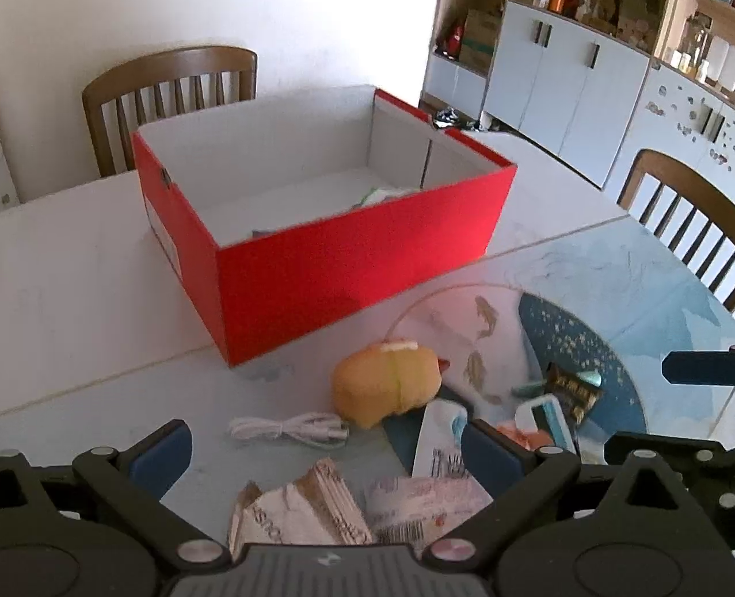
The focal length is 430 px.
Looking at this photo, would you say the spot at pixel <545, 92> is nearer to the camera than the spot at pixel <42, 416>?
No
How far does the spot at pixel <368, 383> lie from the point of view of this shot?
About 25.4 centimetres.
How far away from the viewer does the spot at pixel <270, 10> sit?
Maybe 93.9 centimetres.
